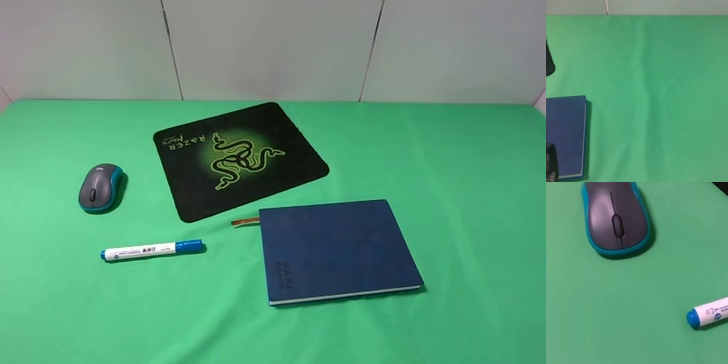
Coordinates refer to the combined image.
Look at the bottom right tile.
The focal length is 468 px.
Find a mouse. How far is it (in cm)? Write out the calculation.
Pixel: (618, 212)
Edge pixels: (585, 216), (646, 208)
Span in pixels = √((646 − 585)² + (216 − 208)²) = 62 px
Actual span ≈ 5.8 cm
Depth = focal length × actual span / span in pixels = 468 × 5.8 / 62 = 43.8 cm
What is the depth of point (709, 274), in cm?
42.7
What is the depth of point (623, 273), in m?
0.432
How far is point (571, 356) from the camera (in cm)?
39.0
